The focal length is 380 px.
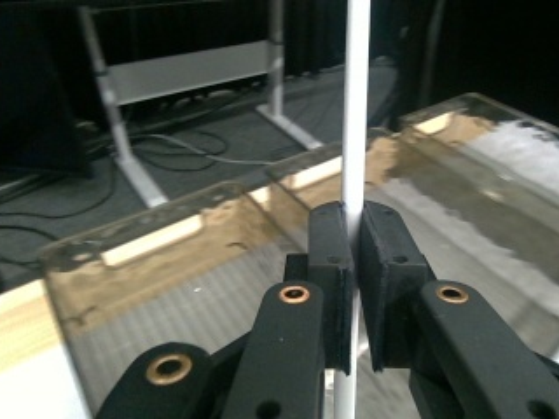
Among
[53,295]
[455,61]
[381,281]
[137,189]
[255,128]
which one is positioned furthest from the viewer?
[255,128]

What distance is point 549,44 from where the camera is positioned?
0.87m

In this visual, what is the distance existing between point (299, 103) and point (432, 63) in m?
0.85

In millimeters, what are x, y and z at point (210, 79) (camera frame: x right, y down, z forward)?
(-287, -550, 1627)

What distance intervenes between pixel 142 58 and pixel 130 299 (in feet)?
5.48

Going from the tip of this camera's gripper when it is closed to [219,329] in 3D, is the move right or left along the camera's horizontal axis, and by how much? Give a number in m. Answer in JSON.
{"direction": "left", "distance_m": 0.068}

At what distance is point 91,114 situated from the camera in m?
1.81

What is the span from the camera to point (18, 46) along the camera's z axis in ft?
3.71

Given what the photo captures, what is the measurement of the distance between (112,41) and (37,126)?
551 millimetres

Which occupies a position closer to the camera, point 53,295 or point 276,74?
point 53,295

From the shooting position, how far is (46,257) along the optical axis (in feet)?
0.90

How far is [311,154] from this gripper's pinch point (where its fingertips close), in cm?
27.8

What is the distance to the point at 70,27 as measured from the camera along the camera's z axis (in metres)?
1.56

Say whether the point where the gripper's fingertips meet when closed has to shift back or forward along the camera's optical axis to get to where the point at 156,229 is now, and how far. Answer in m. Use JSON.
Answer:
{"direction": "forward", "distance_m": 0.207}

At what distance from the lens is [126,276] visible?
325mm

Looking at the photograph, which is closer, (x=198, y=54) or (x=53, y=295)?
(x=53, y=295)

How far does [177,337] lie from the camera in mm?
302

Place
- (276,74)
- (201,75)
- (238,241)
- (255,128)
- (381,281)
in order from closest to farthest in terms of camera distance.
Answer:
(381,281)
(238,241)
(201,75)
(276,74)
(255,128)

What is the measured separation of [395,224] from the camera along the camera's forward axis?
0.09 meters

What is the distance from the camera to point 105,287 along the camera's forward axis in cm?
31.9

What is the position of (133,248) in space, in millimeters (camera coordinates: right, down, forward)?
(-117, 32, 317)

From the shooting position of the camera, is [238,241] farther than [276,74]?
No

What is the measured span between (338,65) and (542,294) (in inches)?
89.37

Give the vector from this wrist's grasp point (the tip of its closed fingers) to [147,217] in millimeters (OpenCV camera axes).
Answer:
(-123, 0, 195)

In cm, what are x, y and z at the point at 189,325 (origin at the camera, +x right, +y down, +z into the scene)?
(-7.1, 9.3, 30.9)

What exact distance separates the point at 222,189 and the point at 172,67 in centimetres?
134.8

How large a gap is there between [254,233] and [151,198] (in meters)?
1.17
